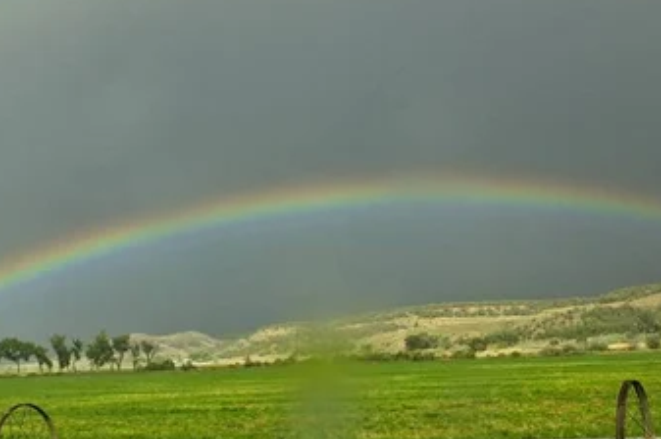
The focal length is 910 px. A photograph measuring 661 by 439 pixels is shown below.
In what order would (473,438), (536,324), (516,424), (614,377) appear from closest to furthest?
(473,438) < (516,424) < (614,377) < (536,324)

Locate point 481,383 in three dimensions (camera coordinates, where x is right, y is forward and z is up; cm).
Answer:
(789, 4707, -859)

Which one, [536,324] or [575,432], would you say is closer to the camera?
[575,432]

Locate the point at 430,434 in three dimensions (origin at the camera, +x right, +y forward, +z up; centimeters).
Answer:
(249, 2232, -535)

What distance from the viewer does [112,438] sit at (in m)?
24.2

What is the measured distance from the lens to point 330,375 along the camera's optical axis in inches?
273

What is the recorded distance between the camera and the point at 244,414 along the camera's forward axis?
31673mm

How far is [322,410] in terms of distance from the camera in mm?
7035

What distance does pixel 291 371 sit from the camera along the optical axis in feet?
23.3

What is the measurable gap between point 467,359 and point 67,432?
2026 inches

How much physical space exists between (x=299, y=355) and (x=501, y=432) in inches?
643

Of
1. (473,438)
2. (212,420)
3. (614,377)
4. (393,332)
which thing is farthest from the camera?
(614,377)

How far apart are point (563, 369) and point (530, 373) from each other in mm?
6507

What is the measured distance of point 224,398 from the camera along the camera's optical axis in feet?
139

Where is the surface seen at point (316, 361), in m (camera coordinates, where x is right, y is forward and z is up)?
(-0.11, 6.93, -1.10)

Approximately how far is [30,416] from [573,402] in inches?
775

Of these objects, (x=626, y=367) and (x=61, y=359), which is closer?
(x=626, y=367)

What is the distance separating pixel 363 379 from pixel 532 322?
67794 mm

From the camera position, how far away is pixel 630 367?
6114 centimetres

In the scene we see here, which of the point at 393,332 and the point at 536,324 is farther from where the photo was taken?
the point at 536,324

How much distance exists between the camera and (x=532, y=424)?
24315mm

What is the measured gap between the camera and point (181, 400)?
138ft

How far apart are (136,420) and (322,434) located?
25652 mm
